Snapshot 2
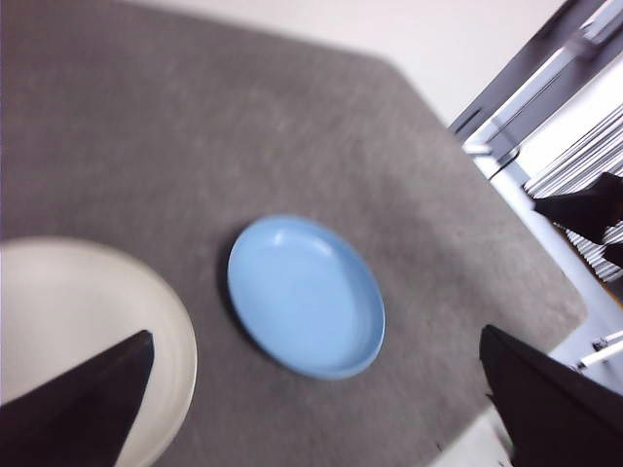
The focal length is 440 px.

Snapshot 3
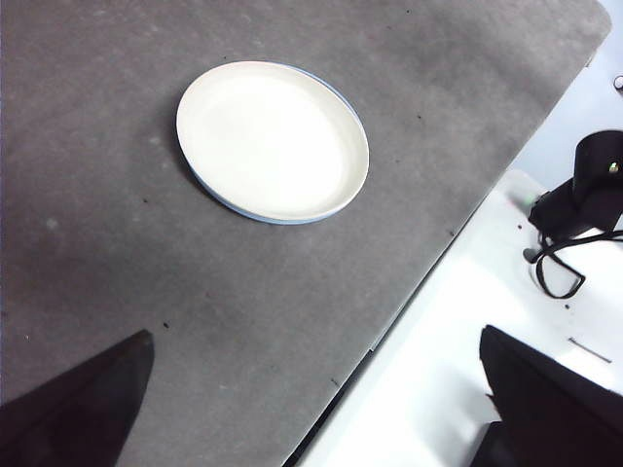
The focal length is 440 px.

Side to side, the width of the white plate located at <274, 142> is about twenty centimetres.
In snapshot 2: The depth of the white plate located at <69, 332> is thirty-six centimetres.
